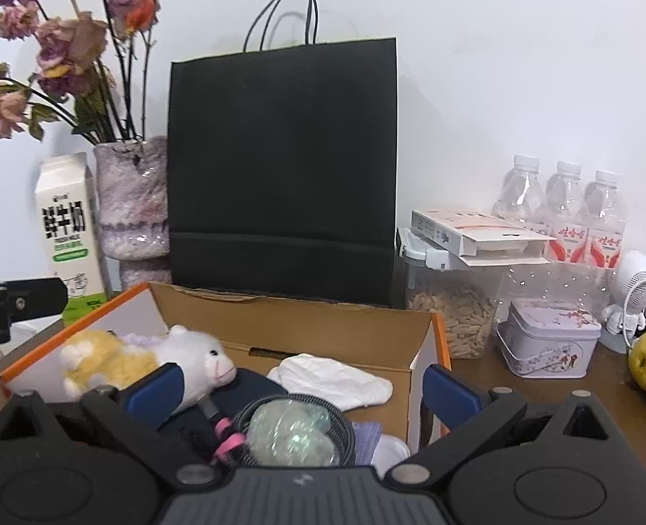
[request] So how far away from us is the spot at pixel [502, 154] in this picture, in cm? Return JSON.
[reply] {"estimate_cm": 40.6}
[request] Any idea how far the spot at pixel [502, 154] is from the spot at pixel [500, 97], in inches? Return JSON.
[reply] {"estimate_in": 2.9}
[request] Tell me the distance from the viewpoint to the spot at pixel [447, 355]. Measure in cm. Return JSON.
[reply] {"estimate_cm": 26.3}
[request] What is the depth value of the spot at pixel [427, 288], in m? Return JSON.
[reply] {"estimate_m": 0.361}
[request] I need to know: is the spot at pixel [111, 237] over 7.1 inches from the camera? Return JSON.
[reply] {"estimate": true}
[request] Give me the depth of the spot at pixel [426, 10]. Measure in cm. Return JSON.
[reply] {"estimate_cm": 36.5}
